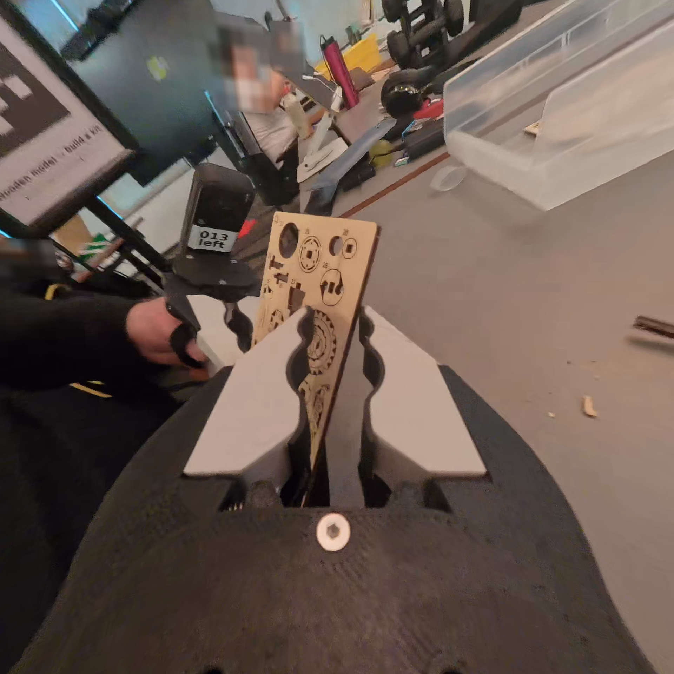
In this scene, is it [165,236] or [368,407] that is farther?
[165,236]

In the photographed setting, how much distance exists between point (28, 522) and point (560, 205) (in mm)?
460

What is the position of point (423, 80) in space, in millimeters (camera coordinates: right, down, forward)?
(170, -506, 558)

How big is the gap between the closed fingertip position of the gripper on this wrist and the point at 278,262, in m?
0.056

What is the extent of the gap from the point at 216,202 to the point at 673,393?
12.43 inches

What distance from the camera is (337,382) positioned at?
146 mm

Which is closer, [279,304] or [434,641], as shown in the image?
[434,641]

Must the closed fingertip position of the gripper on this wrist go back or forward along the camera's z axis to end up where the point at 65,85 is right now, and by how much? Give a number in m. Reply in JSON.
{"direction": "forward", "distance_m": 0.271}

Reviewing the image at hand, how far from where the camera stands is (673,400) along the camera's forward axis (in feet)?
0.481

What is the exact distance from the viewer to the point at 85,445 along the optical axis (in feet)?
0.691

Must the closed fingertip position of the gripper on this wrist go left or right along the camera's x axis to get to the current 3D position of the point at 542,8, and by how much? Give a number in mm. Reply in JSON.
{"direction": "right", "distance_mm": 516}

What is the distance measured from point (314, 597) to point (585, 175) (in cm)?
35.8

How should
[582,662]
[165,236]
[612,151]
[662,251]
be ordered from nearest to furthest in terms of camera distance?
[582,662], [662,251], [612,151], [165,236]

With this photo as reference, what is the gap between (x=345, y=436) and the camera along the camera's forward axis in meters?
0.230

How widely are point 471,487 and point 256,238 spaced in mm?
3375

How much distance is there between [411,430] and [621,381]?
0.170 m

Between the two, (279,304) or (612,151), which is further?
(612,151)

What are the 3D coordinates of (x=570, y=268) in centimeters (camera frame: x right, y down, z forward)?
(18.5, -5.5, 22.4)

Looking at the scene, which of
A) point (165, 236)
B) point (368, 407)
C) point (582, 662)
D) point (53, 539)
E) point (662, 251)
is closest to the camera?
point (582, 662)

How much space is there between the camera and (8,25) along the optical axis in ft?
1.239

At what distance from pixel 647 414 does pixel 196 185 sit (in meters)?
0.317

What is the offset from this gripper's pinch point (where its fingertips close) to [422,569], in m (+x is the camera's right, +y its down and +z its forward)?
(0.013, 0.052, -0.107)

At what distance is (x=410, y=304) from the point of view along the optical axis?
0.287 m

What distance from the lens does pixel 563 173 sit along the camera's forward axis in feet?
0.812

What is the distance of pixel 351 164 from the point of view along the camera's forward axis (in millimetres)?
540

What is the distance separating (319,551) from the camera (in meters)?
0.047

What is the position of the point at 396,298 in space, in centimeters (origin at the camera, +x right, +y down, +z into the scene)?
(6.3, -4.1, 30.3)
